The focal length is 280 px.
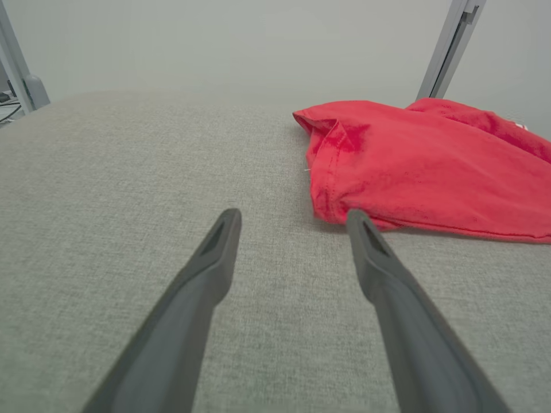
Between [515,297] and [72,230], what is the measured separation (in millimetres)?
289

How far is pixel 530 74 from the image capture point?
0.557m

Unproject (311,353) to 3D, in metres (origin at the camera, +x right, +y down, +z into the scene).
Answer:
(0.018, 0.073, 0.141)

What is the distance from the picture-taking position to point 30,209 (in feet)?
0.690

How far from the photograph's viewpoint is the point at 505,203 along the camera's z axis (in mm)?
204

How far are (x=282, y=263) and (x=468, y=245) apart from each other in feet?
0.446

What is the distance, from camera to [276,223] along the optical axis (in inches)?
7.95

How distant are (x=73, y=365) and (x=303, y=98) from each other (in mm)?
647

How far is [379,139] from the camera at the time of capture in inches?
8.53

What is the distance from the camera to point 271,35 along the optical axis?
59.0 centimetres

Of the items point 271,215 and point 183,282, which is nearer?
point 183,282

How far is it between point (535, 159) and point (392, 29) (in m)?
0.445

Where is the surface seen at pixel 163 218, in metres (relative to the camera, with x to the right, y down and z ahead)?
(-0.077, 0.008, 0.203)

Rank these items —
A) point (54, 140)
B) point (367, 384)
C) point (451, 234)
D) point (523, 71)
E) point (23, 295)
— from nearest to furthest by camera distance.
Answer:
point (367, 384), point (23, 295), point (451, 234), point (54, 140), point (523, 71)

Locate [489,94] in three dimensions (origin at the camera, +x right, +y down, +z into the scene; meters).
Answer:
(0.504, -0.264, 0.602)

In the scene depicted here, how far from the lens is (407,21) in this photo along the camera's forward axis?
1.752ft

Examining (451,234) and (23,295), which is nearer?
(23,295)

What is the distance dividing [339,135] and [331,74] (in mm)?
470

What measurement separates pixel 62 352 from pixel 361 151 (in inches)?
8.48

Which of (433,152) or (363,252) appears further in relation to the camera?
(433,152)

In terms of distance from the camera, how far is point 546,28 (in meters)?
0.498

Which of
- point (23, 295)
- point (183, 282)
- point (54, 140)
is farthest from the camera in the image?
point (54, 140)

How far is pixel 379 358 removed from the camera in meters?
0.139
